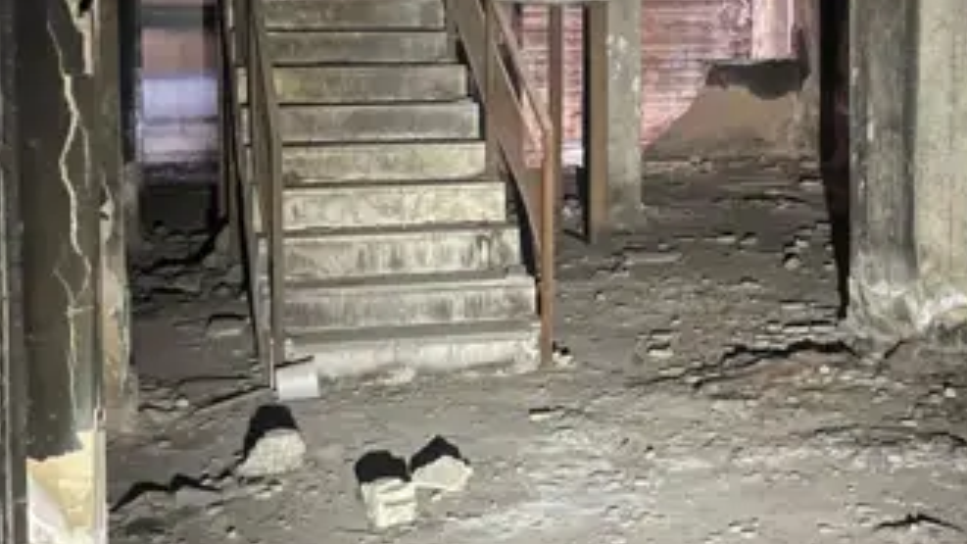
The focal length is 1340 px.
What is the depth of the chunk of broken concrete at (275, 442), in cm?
440.2
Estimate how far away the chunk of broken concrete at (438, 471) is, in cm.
423.4
